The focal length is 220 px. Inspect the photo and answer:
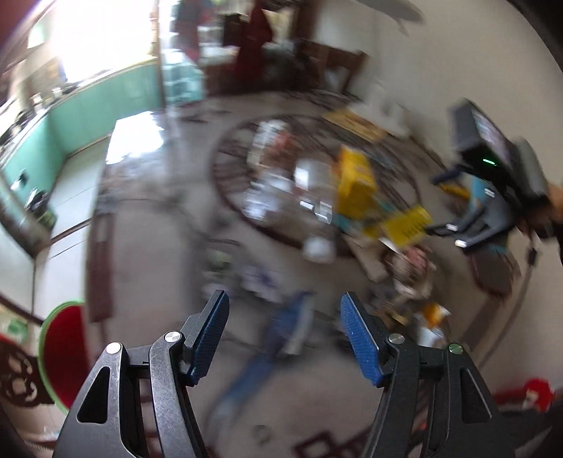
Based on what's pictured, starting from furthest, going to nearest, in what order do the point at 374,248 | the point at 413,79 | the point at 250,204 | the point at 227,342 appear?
the point at 413,79, the point at 374,248, the point at 250,204, the point at 227,342

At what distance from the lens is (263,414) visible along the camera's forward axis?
6.55 inches

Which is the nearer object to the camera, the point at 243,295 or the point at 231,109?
the point at 243,295

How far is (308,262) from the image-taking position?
274 millimetres

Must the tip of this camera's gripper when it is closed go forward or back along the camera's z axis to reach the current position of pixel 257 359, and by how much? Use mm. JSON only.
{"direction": "forward", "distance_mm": 70}

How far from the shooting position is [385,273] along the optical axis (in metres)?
0.277

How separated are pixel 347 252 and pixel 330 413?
209mm

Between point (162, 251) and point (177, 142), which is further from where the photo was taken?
point (177, 142)

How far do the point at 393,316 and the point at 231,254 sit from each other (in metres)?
0.218

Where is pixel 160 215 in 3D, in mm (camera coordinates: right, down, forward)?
(-182, -34, 288)

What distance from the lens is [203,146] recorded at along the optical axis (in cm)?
39.6

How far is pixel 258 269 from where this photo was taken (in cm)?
26.1

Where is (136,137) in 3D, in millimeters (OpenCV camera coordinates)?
(-360, -247, 406)

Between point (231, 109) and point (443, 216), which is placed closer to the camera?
point (443, 216)

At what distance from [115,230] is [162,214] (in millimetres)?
84

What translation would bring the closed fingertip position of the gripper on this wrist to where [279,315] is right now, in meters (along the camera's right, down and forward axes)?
(-0.002, 0.052, 0.101)

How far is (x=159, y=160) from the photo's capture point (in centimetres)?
35.9

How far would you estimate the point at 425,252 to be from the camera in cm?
23.4

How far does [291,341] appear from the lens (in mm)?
216

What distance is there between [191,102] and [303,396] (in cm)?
74.4

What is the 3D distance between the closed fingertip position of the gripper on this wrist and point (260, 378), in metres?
0.126

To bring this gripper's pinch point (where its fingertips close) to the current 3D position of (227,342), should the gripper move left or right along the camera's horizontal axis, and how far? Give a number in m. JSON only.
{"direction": "left", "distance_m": 0.058}

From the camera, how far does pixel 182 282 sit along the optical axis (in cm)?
23.8

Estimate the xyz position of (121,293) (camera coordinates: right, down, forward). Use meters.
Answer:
(-0.203, 0.070, 0.214)

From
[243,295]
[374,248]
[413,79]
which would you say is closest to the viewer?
[243,295]

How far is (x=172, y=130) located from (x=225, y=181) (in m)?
0.254

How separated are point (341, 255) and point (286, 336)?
132mm
